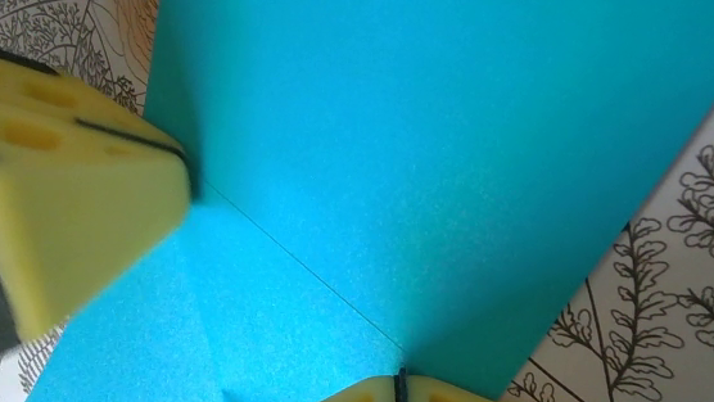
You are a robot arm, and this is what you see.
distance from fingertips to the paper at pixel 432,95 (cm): 5.6
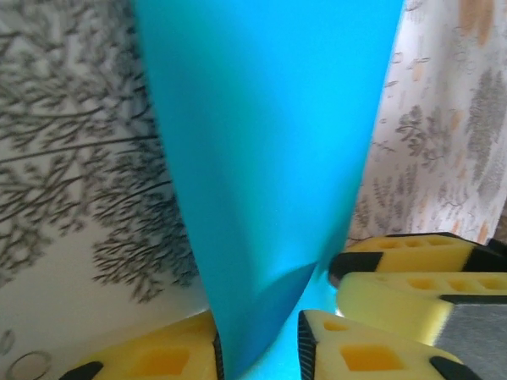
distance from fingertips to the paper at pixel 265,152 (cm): 5.0
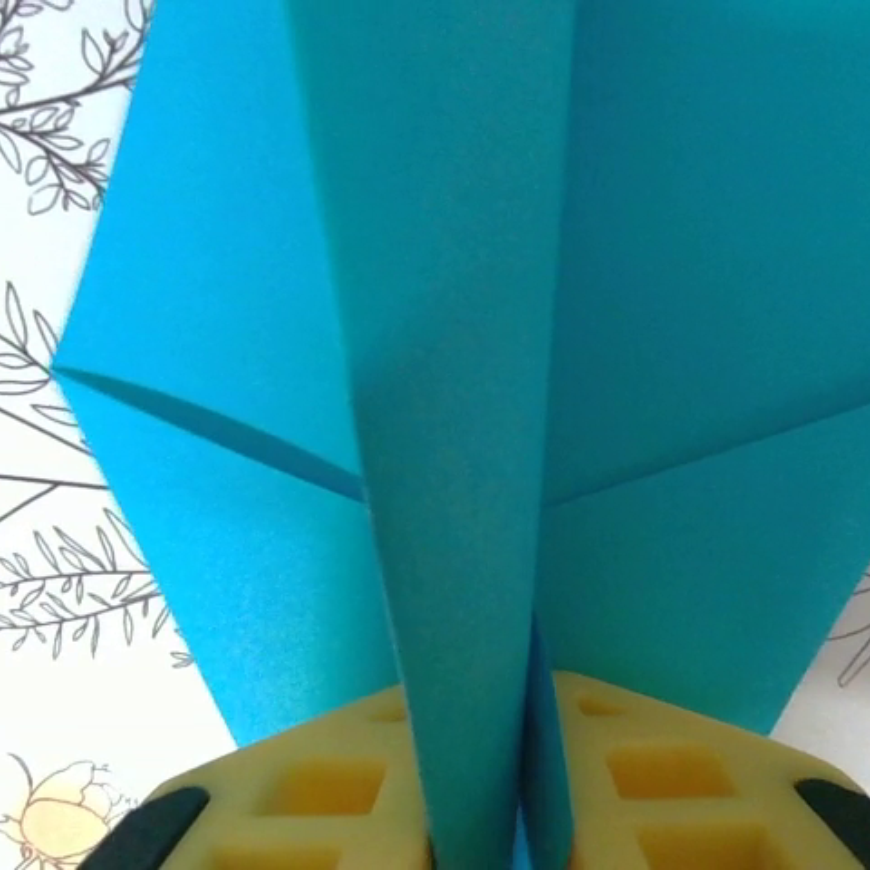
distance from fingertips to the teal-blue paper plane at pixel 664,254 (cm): 6.0
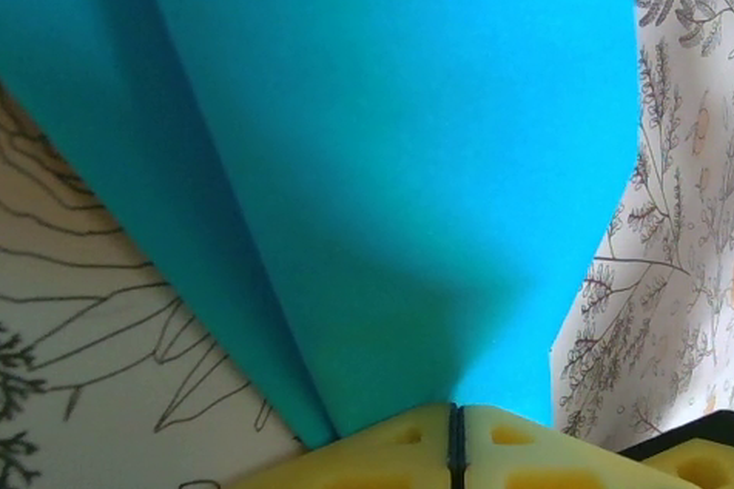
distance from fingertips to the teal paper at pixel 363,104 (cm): 5.4
